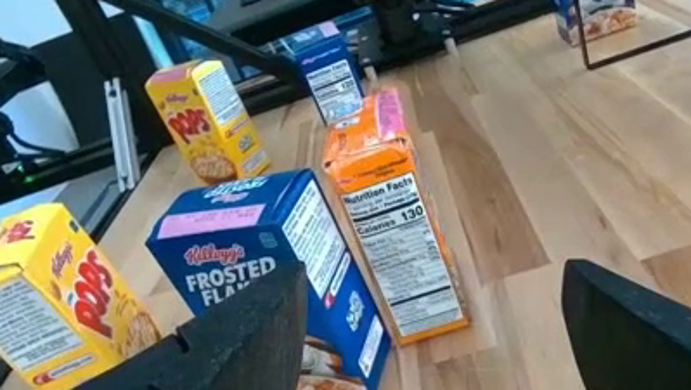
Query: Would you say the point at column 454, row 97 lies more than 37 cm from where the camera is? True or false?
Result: True
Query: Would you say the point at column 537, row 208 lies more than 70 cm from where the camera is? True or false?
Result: False
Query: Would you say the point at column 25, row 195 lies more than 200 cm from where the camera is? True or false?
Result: False
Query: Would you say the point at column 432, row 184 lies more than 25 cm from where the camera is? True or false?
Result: True
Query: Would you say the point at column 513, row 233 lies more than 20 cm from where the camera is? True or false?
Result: True
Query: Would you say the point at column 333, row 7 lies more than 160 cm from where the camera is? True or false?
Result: False
